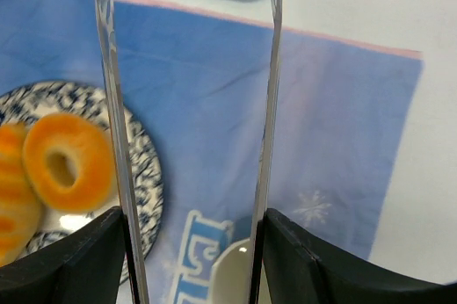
The blue-patterned plate near <28, 103> is the target; the vertical direction the sugared donut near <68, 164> needs to travel in the image is up.
to get centred horizontally in the frame, the blue-patterned plate near <28, 103> needs to go right.
To bring the sugared donut to the horizontal middle of the image, push it to the right.
